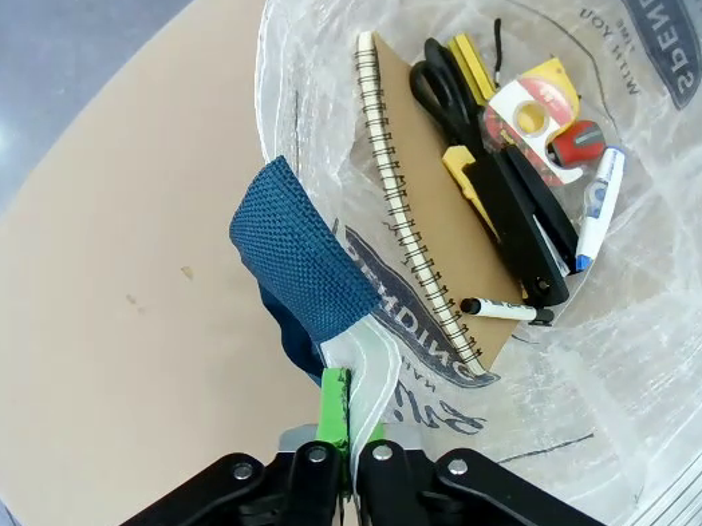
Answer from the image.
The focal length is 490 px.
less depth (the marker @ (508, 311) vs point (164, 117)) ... marker @ (508, 311)
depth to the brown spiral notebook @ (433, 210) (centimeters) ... 29.6
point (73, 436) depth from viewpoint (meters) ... 0.399
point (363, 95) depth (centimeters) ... 25.7
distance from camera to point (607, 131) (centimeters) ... 32.6
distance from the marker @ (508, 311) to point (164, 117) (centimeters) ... 32.3
